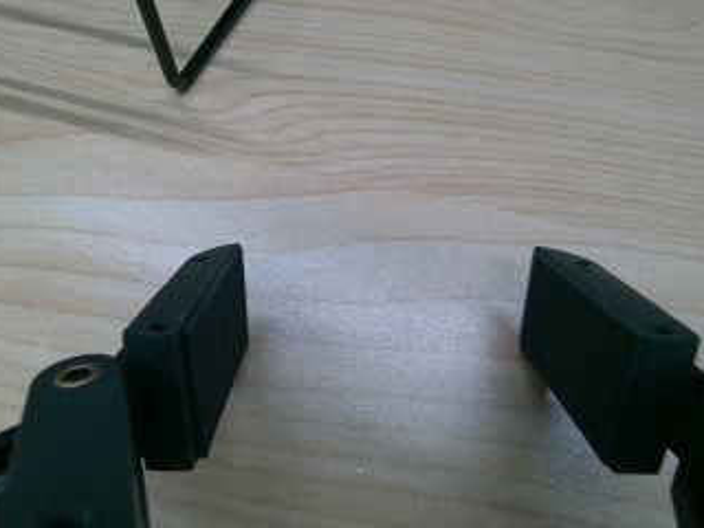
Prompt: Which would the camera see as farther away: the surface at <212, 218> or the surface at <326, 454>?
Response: The surface at <212, 218>.

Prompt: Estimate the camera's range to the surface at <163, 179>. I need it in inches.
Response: Approx. 5.0 in.

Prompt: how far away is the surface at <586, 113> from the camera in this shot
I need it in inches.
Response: Approx. 5.6 in.

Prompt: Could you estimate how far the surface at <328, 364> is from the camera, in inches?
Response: Approx. 4.1 in.

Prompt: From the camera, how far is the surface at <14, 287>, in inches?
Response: Approx. 4.4 in.

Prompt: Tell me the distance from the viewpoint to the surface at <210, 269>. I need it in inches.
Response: Approx. 3.2 in.

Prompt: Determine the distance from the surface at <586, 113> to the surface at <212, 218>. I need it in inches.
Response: Approx. 4.5 in.

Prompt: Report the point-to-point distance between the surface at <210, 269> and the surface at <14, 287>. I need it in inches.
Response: Approx. 2.4 in.

